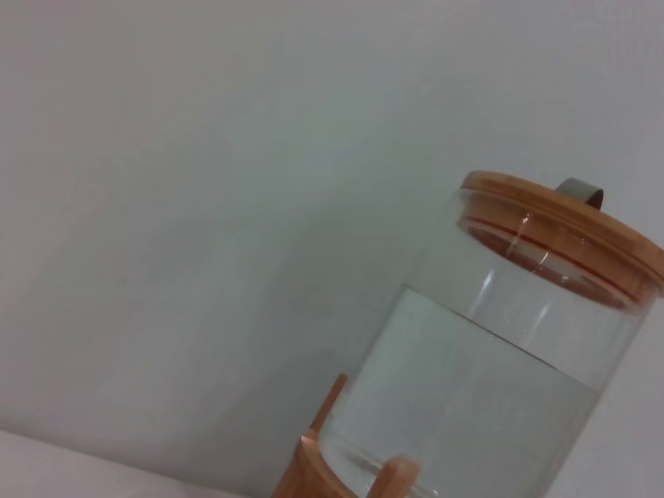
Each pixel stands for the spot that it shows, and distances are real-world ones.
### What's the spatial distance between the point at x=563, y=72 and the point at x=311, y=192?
0.236 m

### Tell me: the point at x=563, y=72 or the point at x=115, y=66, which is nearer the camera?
the point at x=115, y=66

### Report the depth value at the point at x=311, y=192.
0.496 m

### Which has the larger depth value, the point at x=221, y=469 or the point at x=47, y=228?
the point at x=221, y=469

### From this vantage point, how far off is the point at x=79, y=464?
0.460 m

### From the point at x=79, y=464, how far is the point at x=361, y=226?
0.275 m

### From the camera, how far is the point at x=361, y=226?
0.510 m

